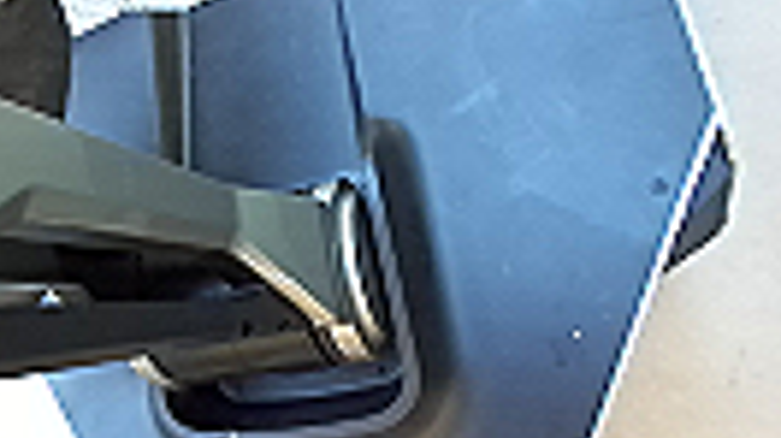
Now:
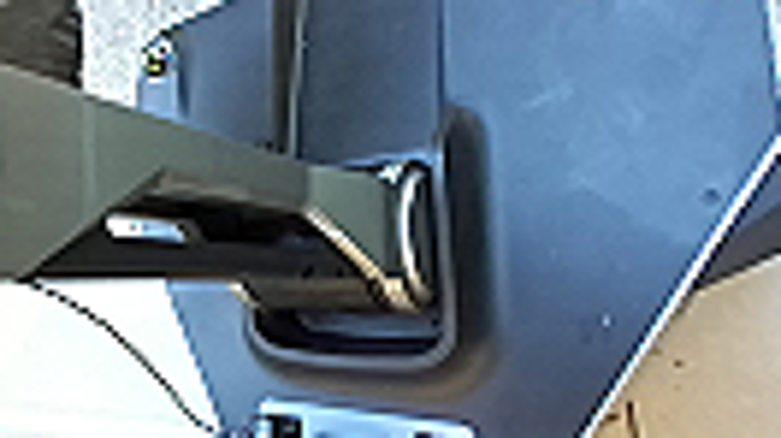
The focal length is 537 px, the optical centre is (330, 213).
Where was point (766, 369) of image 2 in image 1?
[694, 362]
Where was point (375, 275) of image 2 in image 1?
[325, 321]
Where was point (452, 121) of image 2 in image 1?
[377, 134]
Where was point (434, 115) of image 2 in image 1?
[352, 133]
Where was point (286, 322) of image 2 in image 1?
[209, 398]
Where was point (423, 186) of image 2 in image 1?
[358, 209]
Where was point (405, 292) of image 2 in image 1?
[357, 337]
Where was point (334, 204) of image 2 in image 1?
[267, 235]
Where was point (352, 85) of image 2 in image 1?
[250, 111]
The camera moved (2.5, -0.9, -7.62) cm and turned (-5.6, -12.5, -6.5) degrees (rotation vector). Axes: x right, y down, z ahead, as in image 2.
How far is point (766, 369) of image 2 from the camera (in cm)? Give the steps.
Same point in image 1: (694, 362)
Lens distortion: small
With the camera's turn undone = (694, 362) rotated by (5.6, 12.5, 6.5) degrees = (861, 384)
Parallax in x = 861 − 766 = 95 px
Pixels from centre = 861 − 330 = 531 px
Depth = (focal length × move right − pixels from centre × move ahead) / parallax = (537 × 2.5 − 531 × (-7.62)) / 95 = (1342.5 − (-4046.22)) / 95 = 5388.72 / 95 = 56.7 cm
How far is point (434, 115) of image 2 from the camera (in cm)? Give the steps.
Same point in image 1: (352, 133)
Lens distortion: small
With the camera's turn undone = (352, 133) rotated by (5.6, 12.5, 6.5) degrees = (487, 84)
Parallax in x = 487 − 434 = 53 px
Pixels from centre = 487 − 330 = 157 px
Depth = (focal length × move right − pixels from centre × move ahead) / parallax = (537 × 2.5 − 157 × (-7.62)) / 53 = (1342.5 − (-1196.34)) / 53 = 2538.84 / 53 = 47.9 cm
